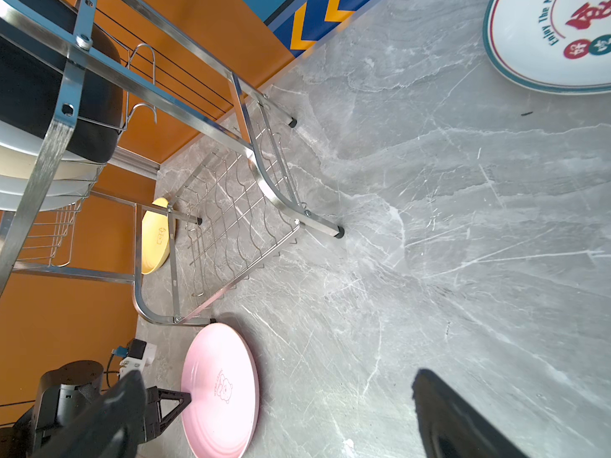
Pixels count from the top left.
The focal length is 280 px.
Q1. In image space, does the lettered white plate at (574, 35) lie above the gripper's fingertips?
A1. yes

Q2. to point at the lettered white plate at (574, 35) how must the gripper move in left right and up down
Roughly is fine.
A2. right by 29 cm, then up by 12 cm

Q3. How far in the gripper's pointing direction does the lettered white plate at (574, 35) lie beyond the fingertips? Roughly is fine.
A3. about 25 cm

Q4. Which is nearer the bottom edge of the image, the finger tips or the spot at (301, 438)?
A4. the spot at (301, 438)

